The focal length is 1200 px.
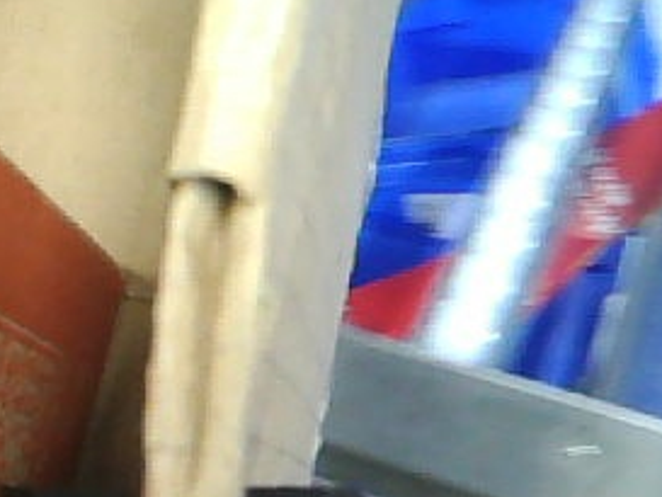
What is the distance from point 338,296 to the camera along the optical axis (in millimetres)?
184

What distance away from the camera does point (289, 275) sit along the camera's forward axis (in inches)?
4.34

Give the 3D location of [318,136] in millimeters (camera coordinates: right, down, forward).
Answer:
(-1, -11, 119)

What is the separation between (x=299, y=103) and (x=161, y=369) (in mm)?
27

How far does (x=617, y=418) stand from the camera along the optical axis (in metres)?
0.44

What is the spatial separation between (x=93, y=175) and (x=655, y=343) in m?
0.31

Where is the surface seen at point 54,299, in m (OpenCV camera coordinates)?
(-0.036, 0.007, 0.154)

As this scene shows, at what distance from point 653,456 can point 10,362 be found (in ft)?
1.10

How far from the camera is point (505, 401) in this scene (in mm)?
442

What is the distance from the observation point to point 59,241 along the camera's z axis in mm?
153

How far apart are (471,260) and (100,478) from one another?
383 mm

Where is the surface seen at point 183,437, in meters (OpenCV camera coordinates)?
(-0.011, 0.014, 0.085)

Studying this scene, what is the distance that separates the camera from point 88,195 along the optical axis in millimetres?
276

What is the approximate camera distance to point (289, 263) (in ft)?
0.36

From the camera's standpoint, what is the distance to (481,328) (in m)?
0.52

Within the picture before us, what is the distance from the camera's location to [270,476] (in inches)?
4.81
